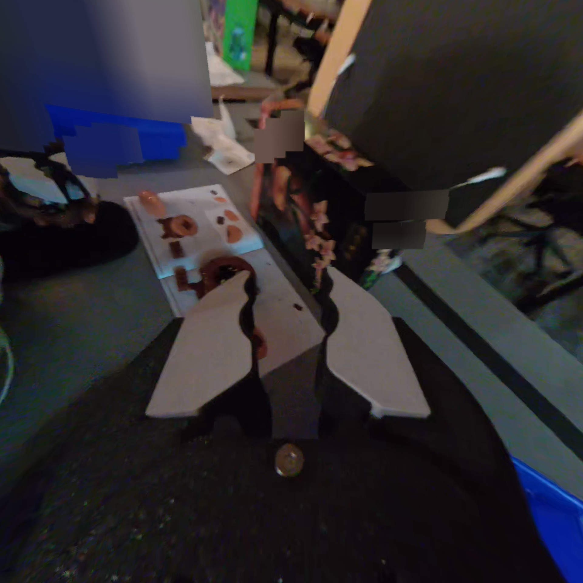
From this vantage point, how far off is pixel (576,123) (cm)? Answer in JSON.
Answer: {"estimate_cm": 21.4}
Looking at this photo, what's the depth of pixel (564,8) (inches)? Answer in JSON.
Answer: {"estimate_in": 8.1}
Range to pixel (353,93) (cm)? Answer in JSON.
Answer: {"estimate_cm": 35.1}
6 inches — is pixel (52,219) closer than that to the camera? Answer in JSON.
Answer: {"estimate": false}
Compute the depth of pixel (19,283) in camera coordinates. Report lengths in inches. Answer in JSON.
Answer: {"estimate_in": 12.2}
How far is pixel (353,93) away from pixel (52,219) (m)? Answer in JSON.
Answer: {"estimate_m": 0.438}
